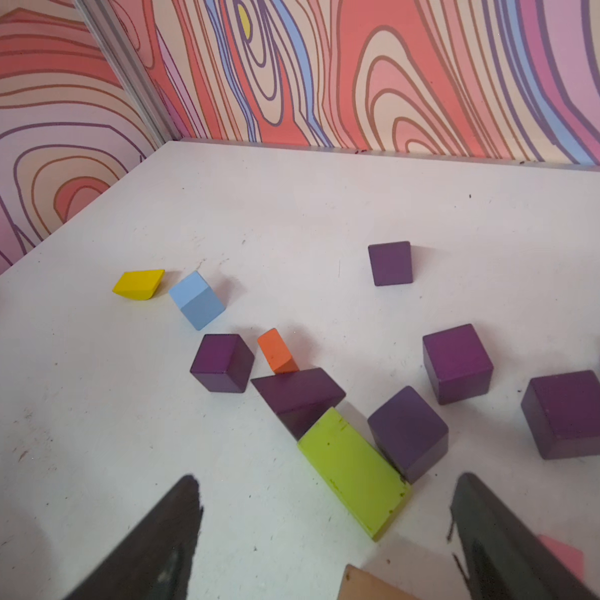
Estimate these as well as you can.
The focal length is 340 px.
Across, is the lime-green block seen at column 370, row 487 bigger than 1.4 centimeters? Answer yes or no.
yes

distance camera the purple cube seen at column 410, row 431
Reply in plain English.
The camera is 17.3 centimeters from the purple cube seen at column 410, row 431.

